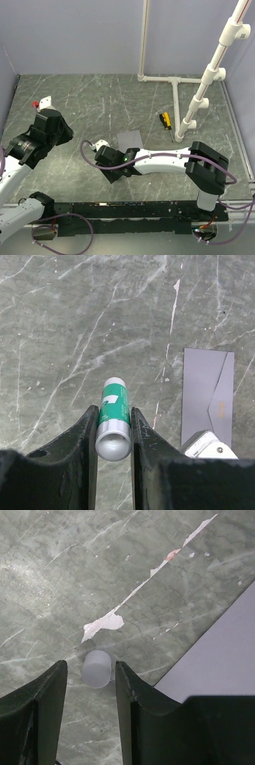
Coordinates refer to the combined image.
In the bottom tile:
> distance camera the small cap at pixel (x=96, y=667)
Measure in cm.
Roughly 15.0 cm.
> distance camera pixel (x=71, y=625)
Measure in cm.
Roughly 15.9 cm.
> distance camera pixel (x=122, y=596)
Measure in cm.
Roughly 15.4 cm.
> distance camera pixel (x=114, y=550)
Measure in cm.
Roughly 14.3 cm.
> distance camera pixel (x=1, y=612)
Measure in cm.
Roughly 15.3 cm.
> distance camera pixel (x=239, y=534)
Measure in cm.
Roughly 14.5 cm.
